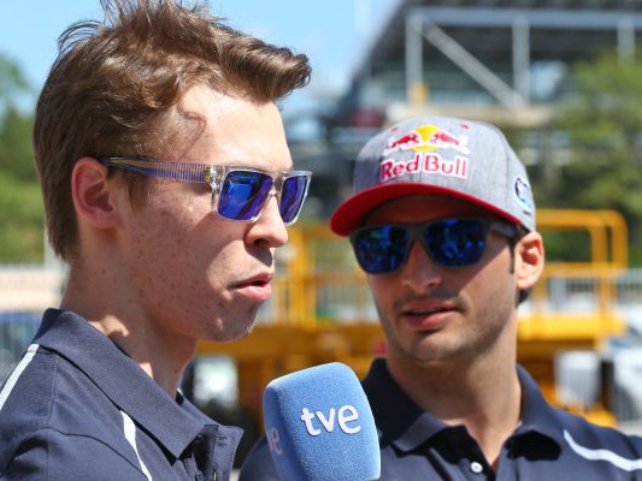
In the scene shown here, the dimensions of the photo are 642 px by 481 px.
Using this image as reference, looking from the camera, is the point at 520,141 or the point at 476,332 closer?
the point at 476,332

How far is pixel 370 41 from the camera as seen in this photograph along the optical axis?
49.6 meters

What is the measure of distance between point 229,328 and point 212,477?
259mm

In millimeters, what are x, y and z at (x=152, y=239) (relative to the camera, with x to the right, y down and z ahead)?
(-286, -1, 1972)

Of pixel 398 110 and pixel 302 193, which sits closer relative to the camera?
pixel 302 193

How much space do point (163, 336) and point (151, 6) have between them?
0.59 m

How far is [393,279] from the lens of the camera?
297cm

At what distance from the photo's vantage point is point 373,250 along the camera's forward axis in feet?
9.77

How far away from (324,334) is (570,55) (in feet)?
142

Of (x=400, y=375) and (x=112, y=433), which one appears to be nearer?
(x=112, y=433)

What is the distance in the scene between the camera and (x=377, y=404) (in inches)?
113

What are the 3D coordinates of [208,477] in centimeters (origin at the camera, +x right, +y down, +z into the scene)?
(-19, 41, 199)

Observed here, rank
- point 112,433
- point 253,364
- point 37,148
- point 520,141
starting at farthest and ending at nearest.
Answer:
point 520,141, point 253,364, point 37,148, point 112,433

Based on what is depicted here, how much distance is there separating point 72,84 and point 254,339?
7.84 metres

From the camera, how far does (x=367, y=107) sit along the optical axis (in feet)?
138

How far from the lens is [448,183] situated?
2.86 metres

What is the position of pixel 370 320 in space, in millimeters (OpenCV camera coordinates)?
(414, 672, 9787)

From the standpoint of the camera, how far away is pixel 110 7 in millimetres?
2142

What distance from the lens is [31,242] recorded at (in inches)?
1527

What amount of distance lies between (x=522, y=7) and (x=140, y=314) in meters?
45.9

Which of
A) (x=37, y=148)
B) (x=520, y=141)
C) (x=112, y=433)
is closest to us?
(x=112, y=433)

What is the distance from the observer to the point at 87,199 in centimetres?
200

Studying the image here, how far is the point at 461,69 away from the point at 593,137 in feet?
36.8
